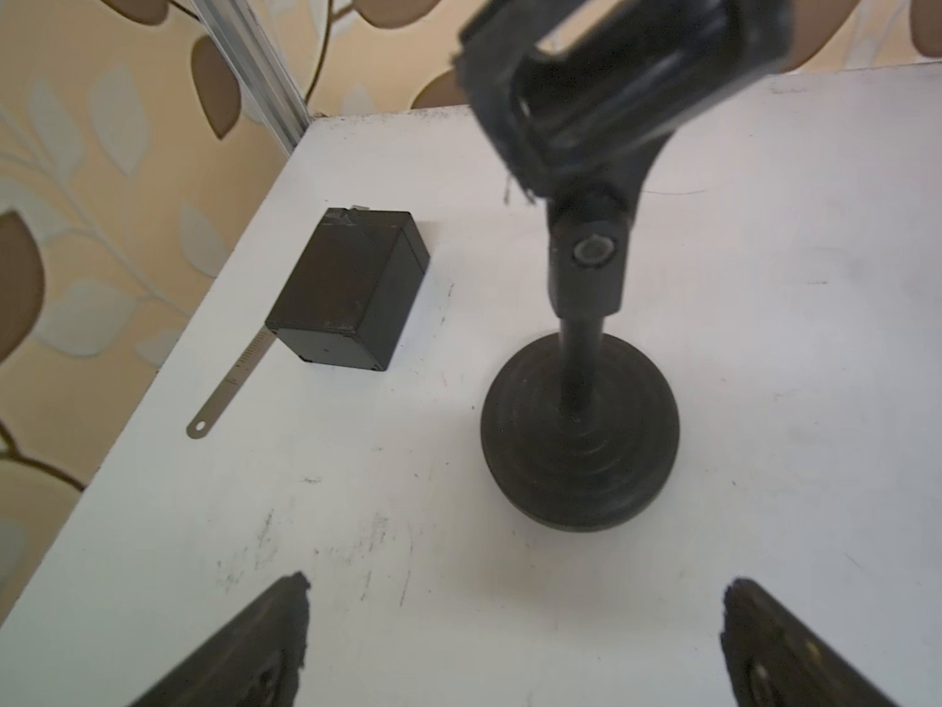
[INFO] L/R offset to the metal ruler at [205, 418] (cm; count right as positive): -22
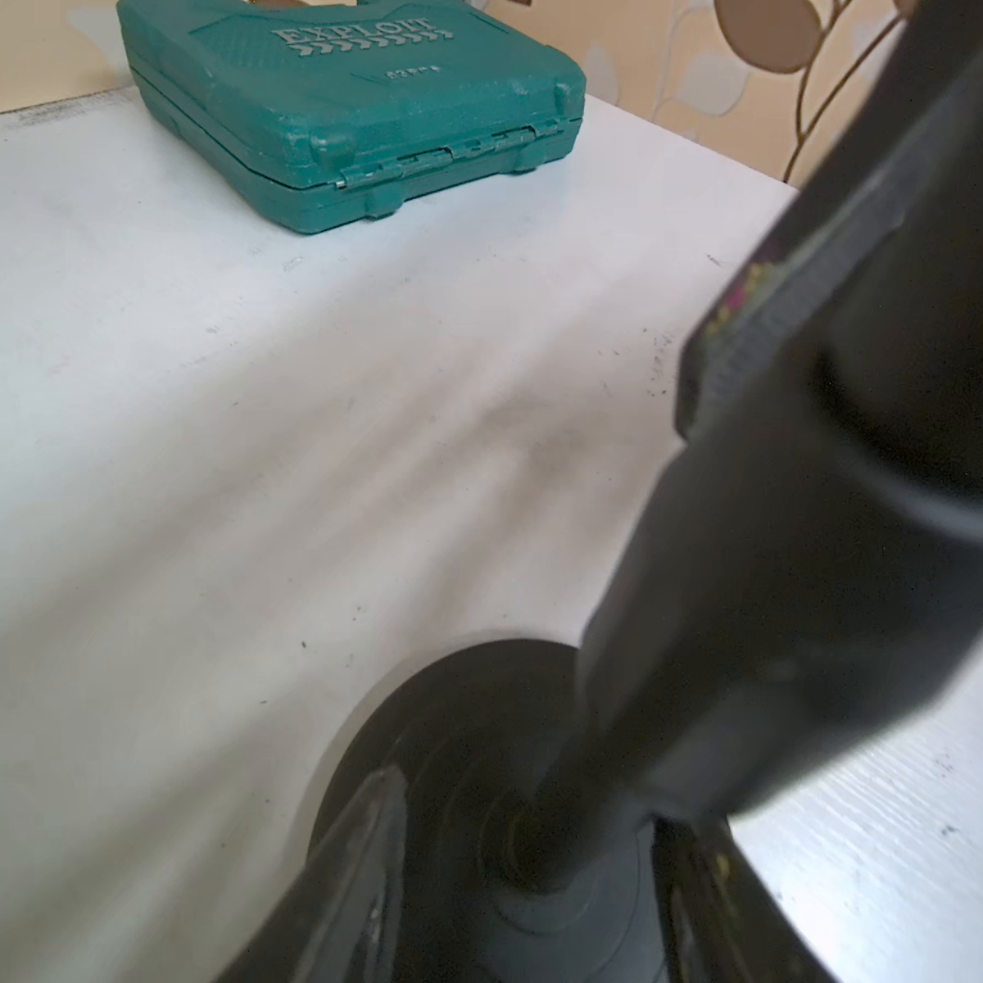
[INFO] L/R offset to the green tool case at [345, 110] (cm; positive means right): -10
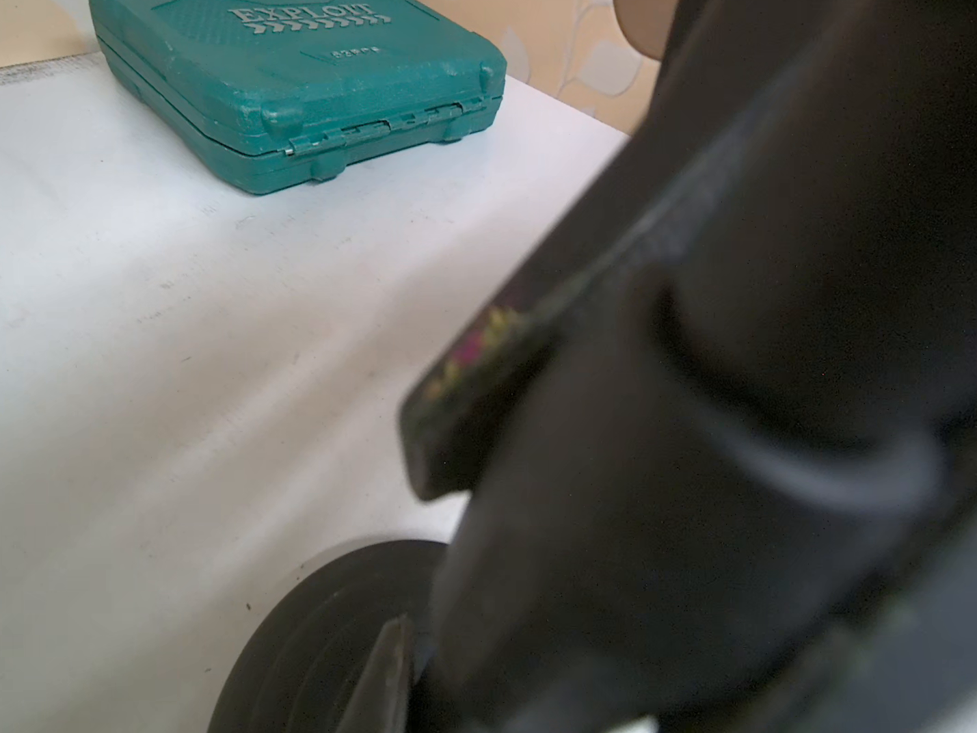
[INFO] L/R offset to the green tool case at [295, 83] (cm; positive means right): -9
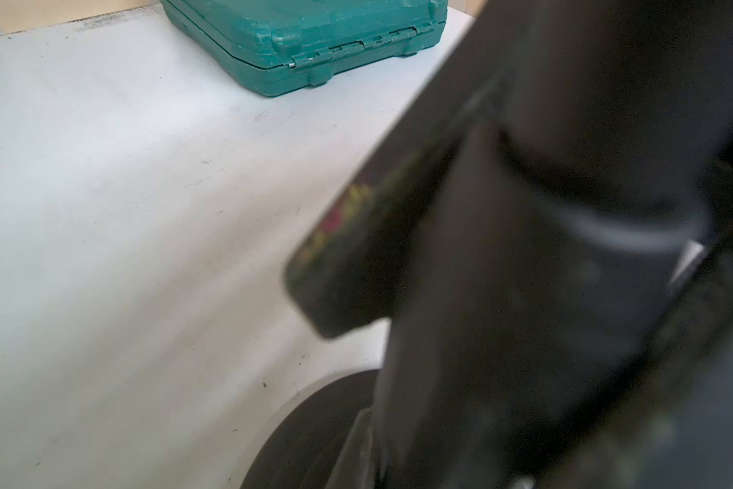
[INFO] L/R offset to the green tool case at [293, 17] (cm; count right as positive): -10
